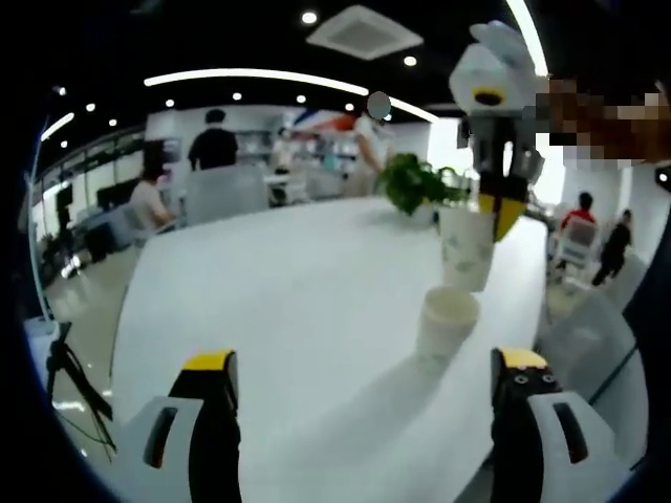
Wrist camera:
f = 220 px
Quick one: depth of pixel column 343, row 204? About 1259 mm.
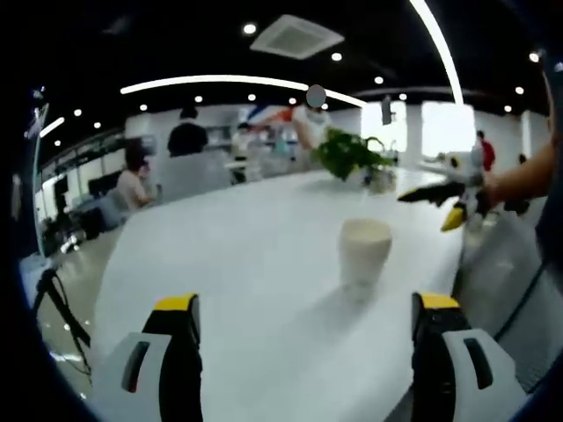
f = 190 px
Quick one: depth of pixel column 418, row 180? About 1188 mm.
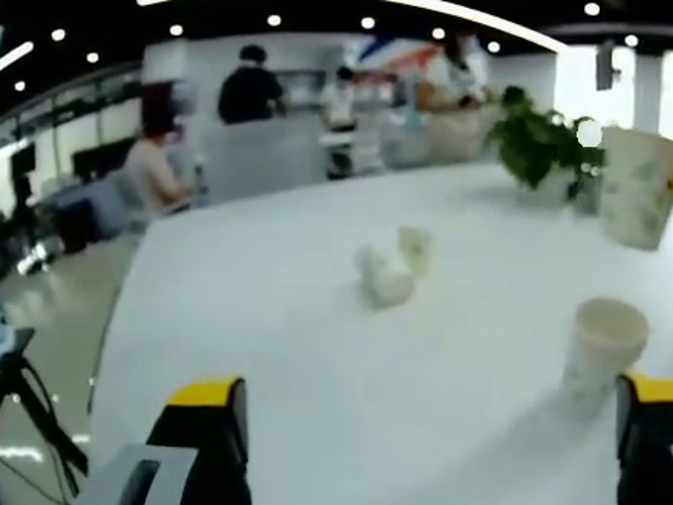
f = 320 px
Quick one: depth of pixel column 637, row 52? About 2825 mm.
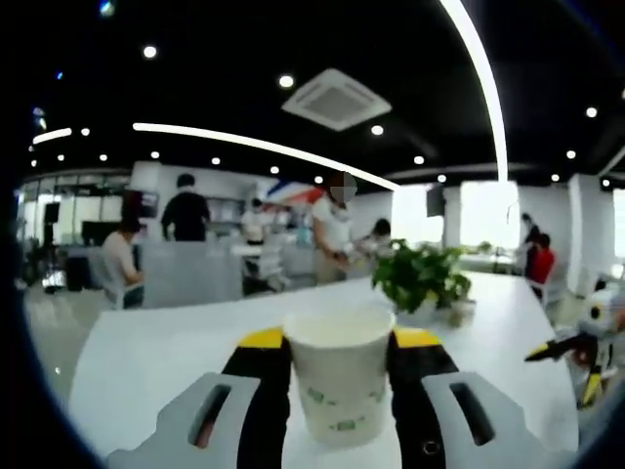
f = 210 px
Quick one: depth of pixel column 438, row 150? About 3655 mm.
